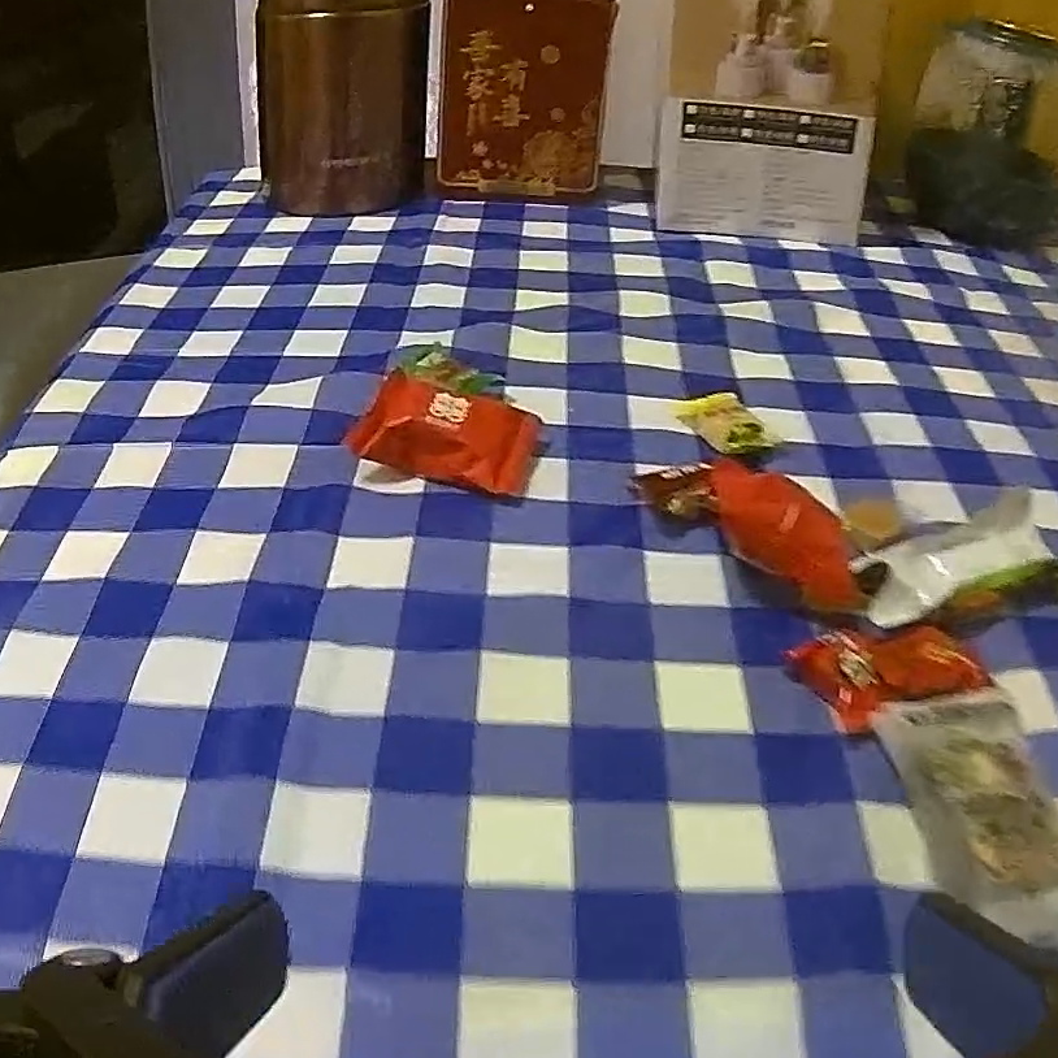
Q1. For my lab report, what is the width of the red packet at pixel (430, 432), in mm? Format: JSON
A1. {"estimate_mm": 34}

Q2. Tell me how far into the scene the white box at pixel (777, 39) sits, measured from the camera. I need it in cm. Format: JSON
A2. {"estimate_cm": 48.5}

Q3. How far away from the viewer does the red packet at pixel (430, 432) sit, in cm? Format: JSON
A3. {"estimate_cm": 35.3}

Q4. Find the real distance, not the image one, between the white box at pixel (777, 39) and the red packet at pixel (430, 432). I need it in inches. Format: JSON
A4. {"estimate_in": 14.1}

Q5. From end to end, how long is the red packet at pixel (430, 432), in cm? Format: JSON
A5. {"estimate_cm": 6.7}

